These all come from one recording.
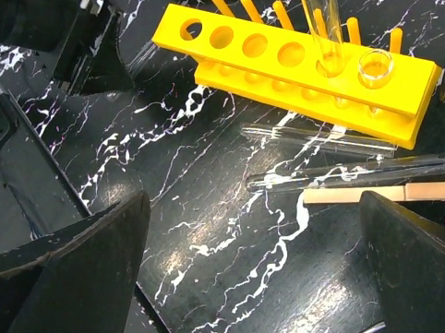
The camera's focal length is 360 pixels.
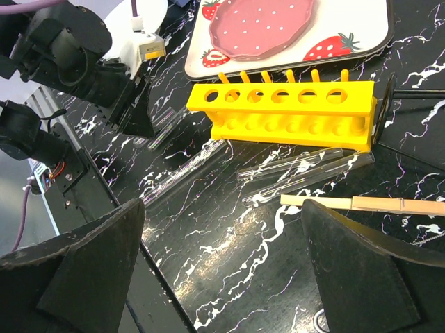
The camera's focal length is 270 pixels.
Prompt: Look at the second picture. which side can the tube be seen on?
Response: right

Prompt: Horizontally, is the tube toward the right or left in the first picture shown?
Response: right

